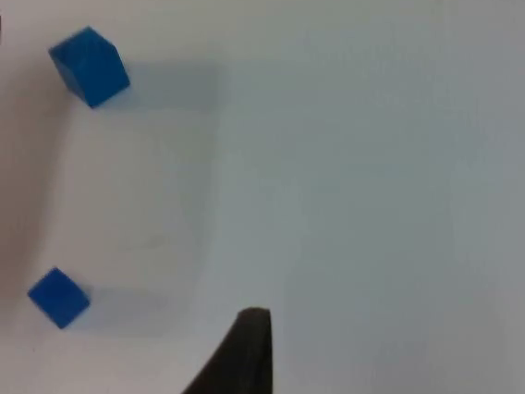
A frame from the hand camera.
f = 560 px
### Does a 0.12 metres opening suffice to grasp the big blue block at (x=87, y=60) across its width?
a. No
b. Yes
b

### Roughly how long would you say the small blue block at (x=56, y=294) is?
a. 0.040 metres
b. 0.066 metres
a

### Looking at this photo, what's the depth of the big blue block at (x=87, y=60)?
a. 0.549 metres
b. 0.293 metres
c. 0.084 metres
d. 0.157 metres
a

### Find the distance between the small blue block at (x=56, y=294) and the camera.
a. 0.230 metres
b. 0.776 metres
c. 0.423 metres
c

